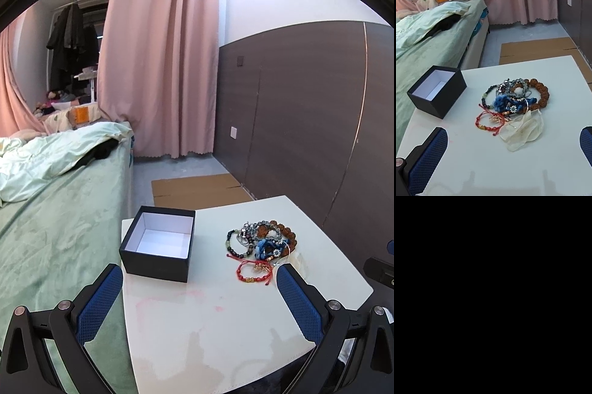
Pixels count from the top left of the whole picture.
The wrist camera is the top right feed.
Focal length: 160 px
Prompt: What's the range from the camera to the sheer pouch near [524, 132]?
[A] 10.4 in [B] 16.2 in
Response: [A]

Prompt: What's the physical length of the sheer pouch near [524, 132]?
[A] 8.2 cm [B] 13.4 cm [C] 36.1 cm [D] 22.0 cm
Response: [A]

